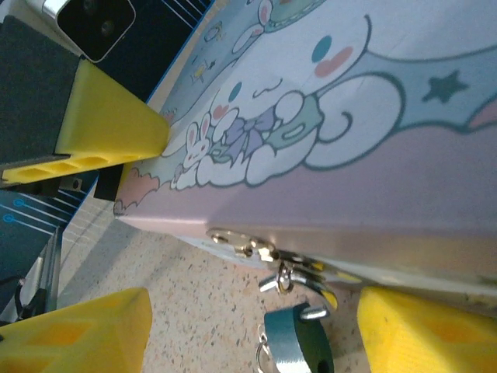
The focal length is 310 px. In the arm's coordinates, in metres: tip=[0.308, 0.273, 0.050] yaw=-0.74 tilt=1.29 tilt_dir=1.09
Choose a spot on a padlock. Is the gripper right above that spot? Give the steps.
Padlock: at (299, 353)
Where the gripper would land: (296, 320)
Offset right in the image ≈ -0.001 m
Offset up in the image ≈ -0.011 m
Image right, in the arm's axes = (cos(yaw), sin(yaw)) = (cos(-0.74), sin(-0.74)) = (0.738, -0.674)
Image up, in the arm's axes = (-sin(yaw), cos(yaw)) = (0.674, 0.738)
Move = offset right * image right + offset up * image up = -0.001 * (0.738, -0.674) + (-0.011) * (0.674, 0.738) = (-0.008, -0.007) m
Goal = tip + move = (0.308, 0.273) + (-0.008, -0.007) = (0.300, 0.266) m
Length of the move = sqrt((-0.008)^2 + (-0.007)^2) = 0.011 m
Lined up (within 0.02 m)? 0.011 < 0.02, so yes
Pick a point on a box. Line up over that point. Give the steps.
Box: at (373, 179)
Where the gripper would land: (296, 320)
Offset right in the image ≈ 0.053 m
Offset up in the image ≈ -0.003 m
Image right, in the arm's axes = (cos(yaw), sin(yaw)) = (cos(-0.74), sin(-0.74)) = (0.738, -0.674)
Image up, in the arm's axes = (-sin(yaw), cos(yaw)) = (0.674, 0.738)
Move = offset right * image right + offset up * image up = 0.053 * (0.738, -0.674) + (-0.003) * (0.674, 0.738) = (0.037, -0.038) m
Goal = tip + move = (0.308, 0.273) + (0.037, -0.038) = (0.345, 0.235) m
Length of the move = sqrt(0.037^2 + (-0.038)^2) = 0.053 m
Lined up to begin with (within 0.02 m)? 0.053 >= 0.02, so no
